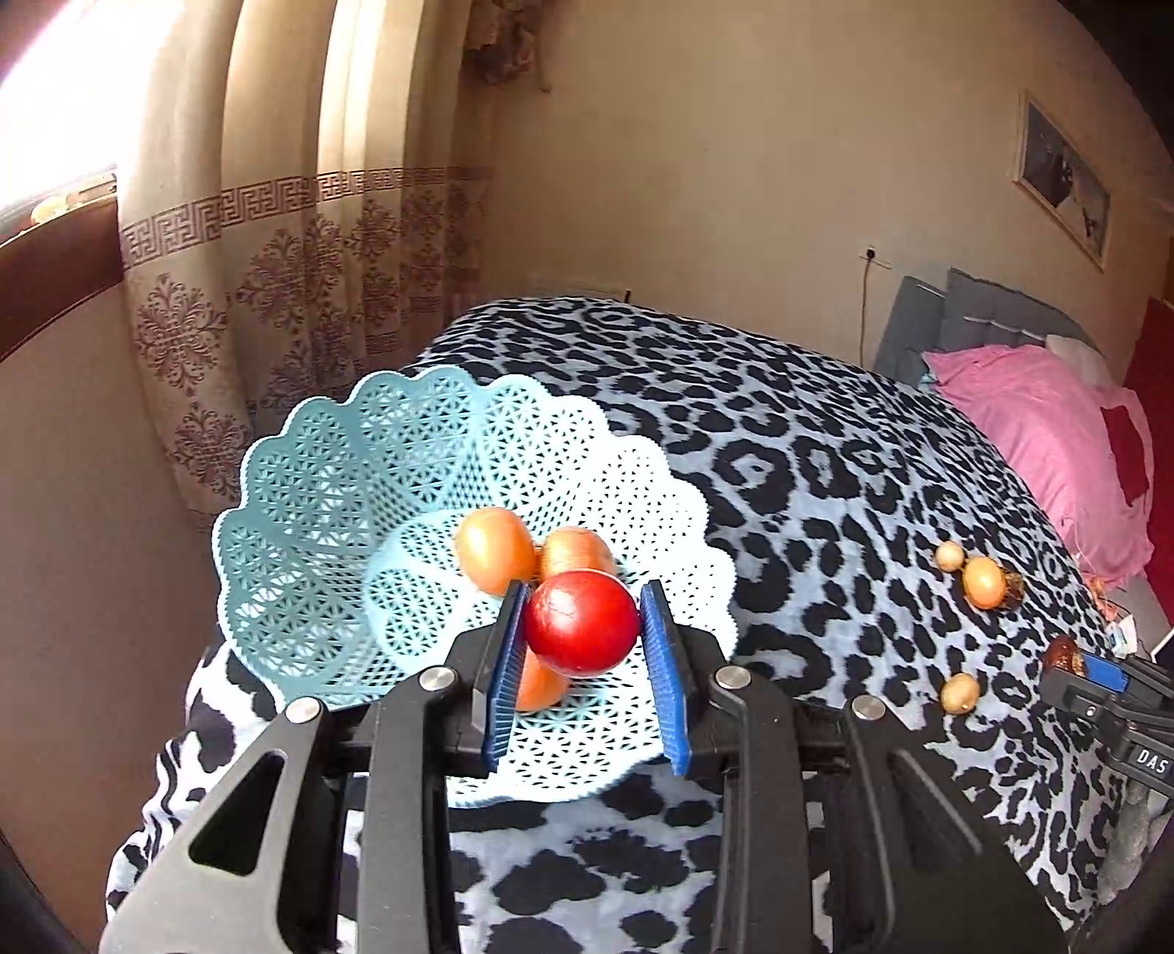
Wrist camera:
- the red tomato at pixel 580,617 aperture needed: 2.8 centimeters
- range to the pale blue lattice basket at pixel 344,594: 17.9 centimeters
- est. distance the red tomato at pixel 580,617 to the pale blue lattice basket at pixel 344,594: 13.1 centimeters
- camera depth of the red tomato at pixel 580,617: 10.6 centimeters
